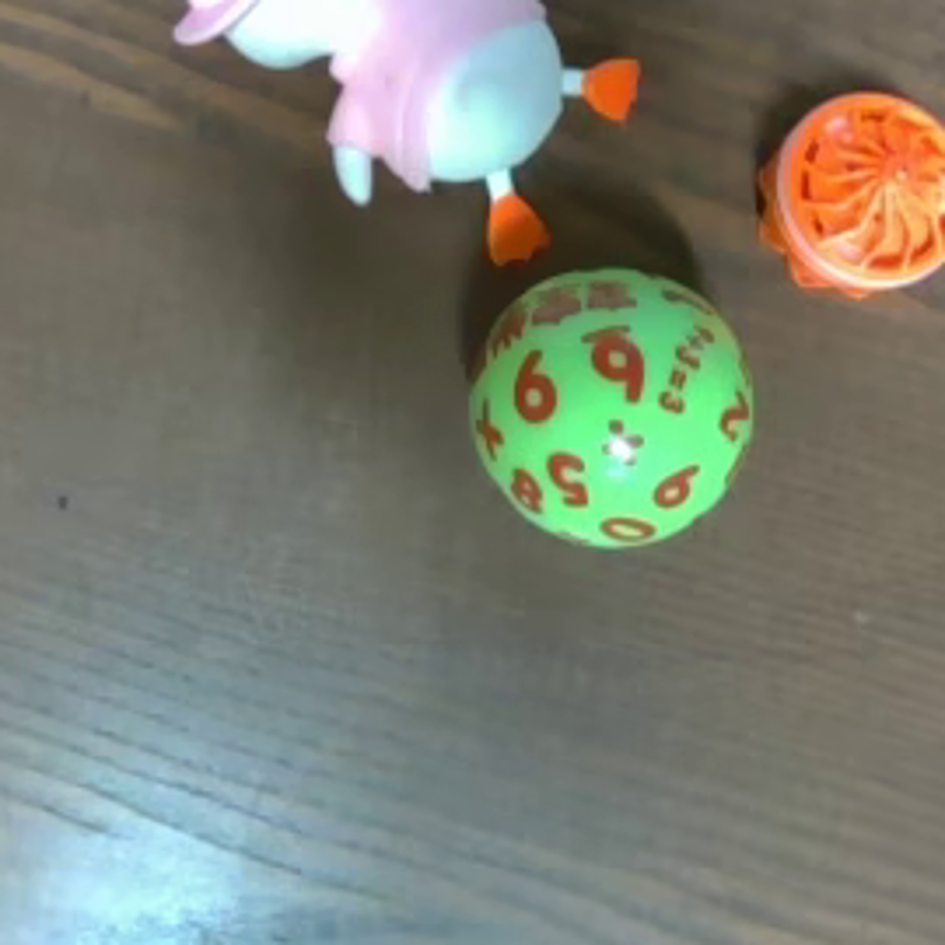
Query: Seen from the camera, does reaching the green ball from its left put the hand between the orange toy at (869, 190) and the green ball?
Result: No
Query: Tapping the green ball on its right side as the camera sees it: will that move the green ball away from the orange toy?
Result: Yes
